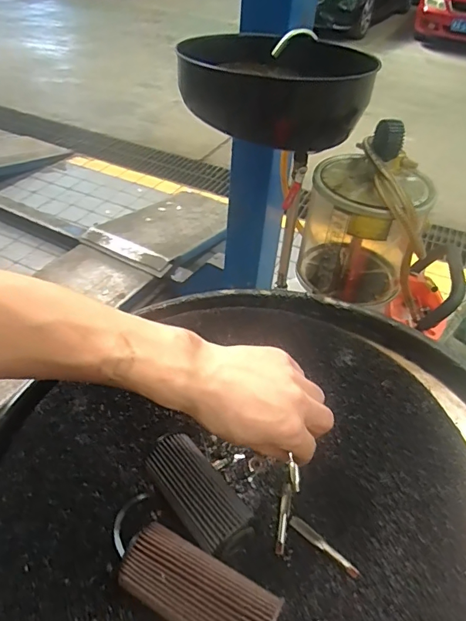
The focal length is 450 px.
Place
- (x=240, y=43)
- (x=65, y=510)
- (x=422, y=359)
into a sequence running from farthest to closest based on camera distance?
1. (x=240, y=43)
2. (x=422, y=359)
3. (x=65, y=510)

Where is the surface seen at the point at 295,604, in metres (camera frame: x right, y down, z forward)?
(0.050, 0.233, 0.357)

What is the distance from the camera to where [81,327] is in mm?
335

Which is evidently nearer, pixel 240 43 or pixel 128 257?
pixel 240 43

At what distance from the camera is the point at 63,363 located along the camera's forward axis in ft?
1.098

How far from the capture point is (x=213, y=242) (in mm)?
2448

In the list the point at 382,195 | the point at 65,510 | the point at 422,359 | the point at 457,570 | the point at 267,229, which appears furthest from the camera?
the point at 267,229

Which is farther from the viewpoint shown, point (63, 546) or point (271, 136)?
point (271, 136)

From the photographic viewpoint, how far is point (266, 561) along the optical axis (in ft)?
1.256

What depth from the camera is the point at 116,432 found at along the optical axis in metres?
0.440

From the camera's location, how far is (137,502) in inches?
16.16

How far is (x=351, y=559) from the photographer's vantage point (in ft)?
1.246

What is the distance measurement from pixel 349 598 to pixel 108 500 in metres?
0.217

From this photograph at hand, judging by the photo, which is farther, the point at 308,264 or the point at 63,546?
the point at 308,264

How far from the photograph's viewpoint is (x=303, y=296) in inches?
20.27

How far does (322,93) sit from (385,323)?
0.498m

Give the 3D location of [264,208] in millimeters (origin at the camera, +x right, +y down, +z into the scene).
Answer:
(120, -382, 1688)

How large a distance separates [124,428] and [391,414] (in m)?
0.266

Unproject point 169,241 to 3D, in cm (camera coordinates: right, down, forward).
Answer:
(-32.8, -35.9, 234.2)

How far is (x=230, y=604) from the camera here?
31.3cm

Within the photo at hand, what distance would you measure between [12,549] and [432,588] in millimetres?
316

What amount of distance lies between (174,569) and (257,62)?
1.026 metres

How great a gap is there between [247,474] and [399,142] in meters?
0.680
